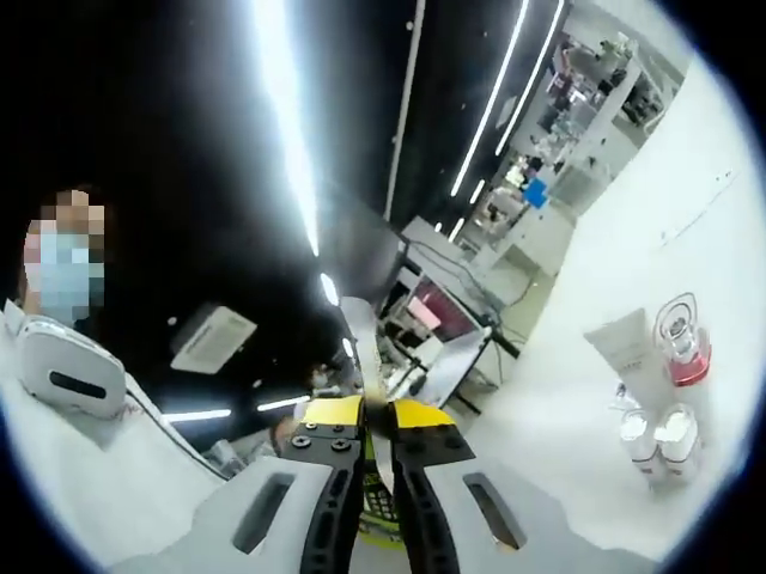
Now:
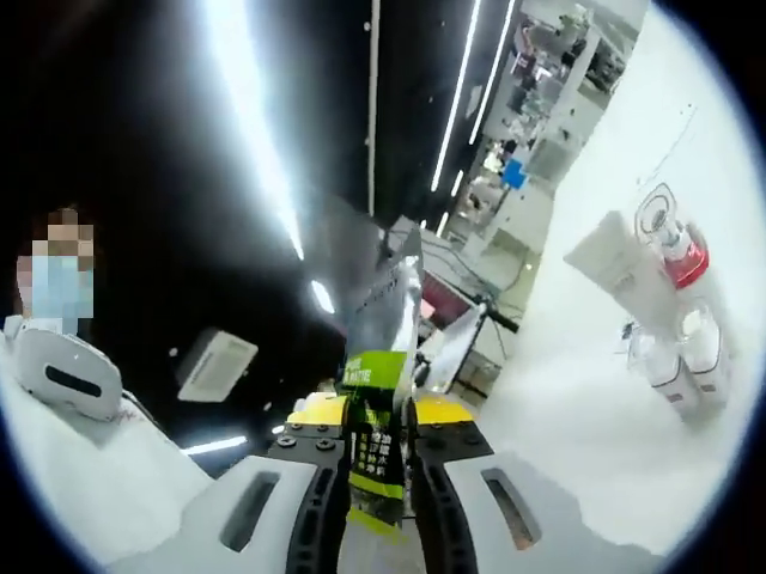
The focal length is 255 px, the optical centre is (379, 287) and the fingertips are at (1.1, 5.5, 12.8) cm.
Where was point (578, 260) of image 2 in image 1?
[596, 339]
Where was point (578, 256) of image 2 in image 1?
[597, 337]
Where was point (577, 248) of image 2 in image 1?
[597, 331]
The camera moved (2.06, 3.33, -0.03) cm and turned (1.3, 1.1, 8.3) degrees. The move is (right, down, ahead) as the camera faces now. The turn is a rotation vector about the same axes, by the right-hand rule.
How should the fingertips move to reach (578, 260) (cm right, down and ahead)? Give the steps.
In image 1: (596, 339)
Lens distortion: too large to triangulate
Estimated depth: about 13.7 cm
Right of the camera: about 14.0 cm
Down from the camera: about -2.0 cm
Offset = (right, down, depth) - fingertips = (14.0, -2.0, 13.7) - (1.1, 5.5, 12.8) = (12.9, -7.5, 0.9) cm
Between the fingers? no
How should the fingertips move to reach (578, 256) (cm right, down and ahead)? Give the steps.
In image 1: (597, 337)
Lens distortion: too large to triangulate
Estimated depth: about 13.6 cm
Right of the camera: about 13.9 cm
Down from the camera: about -2.2 cm
Offset = (right, down, depth) - fingertips = (13.9, -2.2, 13.6) - (1.1, 5.5, 12.8) = (12.8, -7.7, 0.8) cm
Between the fingers? no
